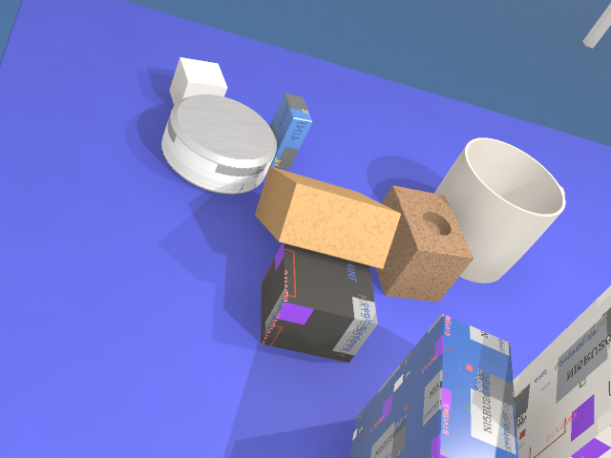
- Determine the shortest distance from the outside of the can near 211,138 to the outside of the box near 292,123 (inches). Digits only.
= 0.3
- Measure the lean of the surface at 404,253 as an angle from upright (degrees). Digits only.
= 0
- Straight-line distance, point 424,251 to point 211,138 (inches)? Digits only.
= 6.9
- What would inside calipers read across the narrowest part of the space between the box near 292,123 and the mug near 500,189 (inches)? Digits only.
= 4.7
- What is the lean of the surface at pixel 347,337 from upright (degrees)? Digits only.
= 0
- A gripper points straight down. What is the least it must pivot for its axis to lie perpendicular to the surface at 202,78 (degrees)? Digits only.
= 1
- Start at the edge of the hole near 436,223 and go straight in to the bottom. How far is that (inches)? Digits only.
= 0.3
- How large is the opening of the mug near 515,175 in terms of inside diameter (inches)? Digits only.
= 3.4
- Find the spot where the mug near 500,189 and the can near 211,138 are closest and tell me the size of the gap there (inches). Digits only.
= 5.4
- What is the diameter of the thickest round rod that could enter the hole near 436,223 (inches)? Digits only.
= 0.9
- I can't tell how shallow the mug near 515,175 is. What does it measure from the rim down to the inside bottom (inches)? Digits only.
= 3.0
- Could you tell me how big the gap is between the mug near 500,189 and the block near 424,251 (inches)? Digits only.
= 0.2
